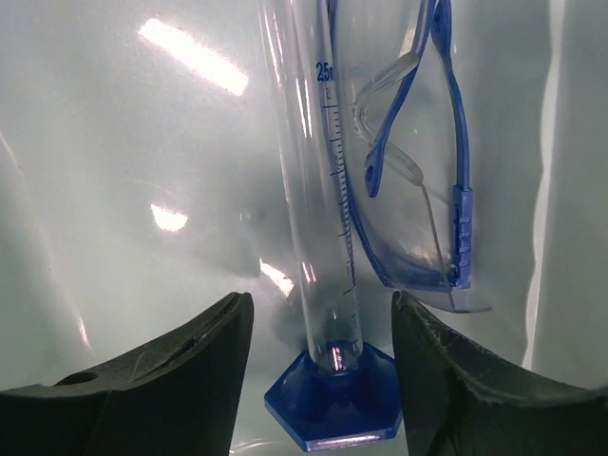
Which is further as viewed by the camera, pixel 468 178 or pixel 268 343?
pixel 268 343

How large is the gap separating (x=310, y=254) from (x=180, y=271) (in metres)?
0.06

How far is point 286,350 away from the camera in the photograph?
0.18 meters

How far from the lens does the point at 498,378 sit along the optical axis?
7.0cm

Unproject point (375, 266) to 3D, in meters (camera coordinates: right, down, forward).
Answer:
(0.029, 0.015, 0.161)

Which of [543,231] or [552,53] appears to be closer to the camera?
[552,53]

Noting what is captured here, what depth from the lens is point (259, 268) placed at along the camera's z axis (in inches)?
6.32

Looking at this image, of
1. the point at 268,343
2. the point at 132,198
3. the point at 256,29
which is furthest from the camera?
the point at 268,343

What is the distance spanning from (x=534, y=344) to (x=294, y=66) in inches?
6.36

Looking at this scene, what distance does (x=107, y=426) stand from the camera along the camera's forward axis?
0.191ft

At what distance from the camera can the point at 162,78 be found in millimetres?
134

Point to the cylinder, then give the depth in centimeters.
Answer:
[312,190], 13.1 centimeters

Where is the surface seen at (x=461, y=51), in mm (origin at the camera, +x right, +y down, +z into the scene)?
(53, -59, 133)

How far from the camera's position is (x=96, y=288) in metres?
0.16

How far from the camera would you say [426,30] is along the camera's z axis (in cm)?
12.8

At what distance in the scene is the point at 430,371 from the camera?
84 mm

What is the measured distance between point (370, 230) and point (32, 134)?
118 mm

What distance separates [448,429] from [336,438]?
0.222 ft
